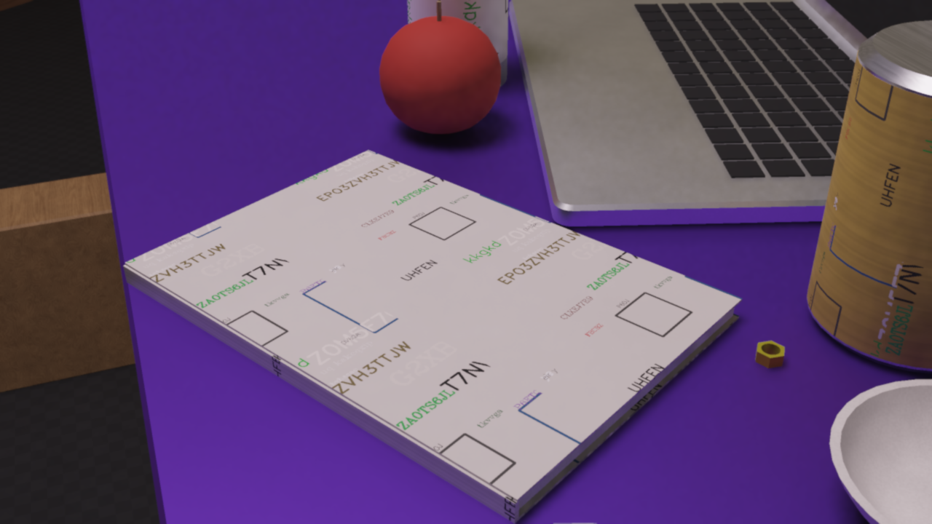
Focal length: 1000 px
The camera is separated from the laptop located at (692, 104) by 54.3 cm.
The camera is separated from pixel (649, 404) by 35.0 cm.
The camera is separated from the nut located at (769, 354) by 36.6 cm.
The camera is separated from the book located at (441, 320) by 37.8 cm.
The camera is separated from pixel (293, 282) by 40.2 cm.
